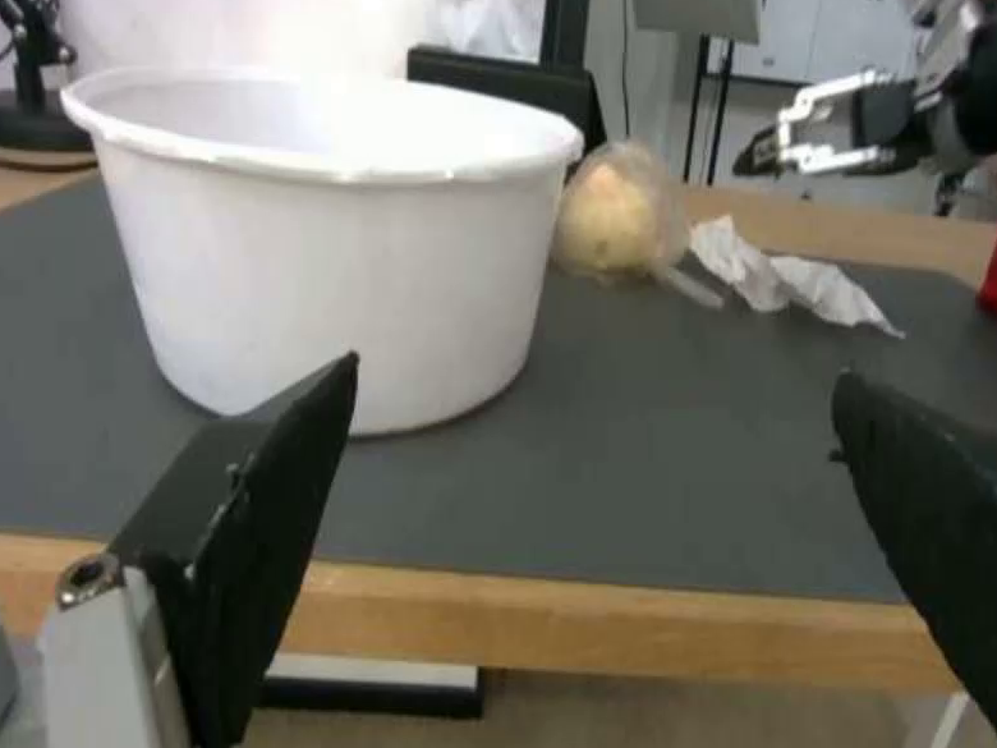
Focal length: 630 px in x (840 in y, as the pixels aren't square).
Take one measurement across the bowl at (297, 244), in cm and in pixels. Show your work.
Physical size ≈ 17.3 cm
Opposite edges: (114, 216), (543, 283)
Apparent size = √((543 - 114)² + (283 - 216)²) = 434 px
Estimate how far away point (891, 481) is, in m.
0.109
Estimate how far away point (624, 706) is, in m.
1.259
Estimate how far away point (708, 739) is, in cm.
121.5
